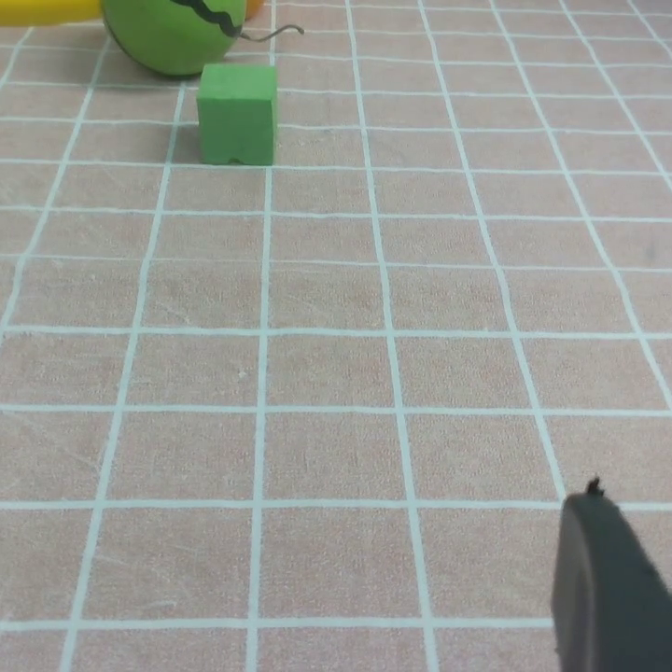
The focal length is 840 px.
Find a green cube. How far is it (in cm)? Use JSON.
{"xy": [237, 113], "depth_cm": 39.1}
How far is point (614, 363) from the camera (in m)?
0.314
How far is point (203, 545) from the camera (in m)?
0.251
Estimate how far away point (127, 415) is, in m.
0.287
